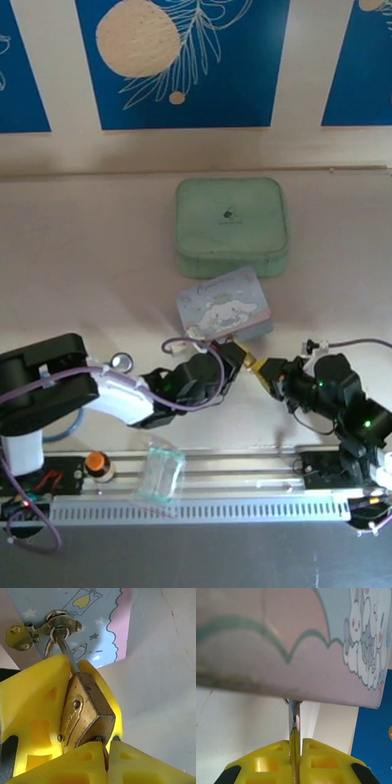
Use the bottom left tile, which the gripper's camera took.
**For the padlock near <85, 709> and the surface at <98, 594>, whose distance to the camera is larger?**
The surface at <98, 594>.

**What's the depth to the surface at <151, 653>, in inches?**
Roughly 7.0 inches from the viewpoint.

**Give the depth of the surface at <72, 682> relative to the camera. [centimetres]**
Close to 10.8 centimetres.

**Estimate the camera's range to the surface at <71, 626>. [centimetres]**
It's 14.1 centimetres away.

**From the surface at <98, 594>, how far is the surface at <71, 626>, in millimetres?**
About 22 millimetres.

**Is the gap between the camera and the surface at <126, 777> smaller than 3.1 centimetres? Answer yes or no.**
no

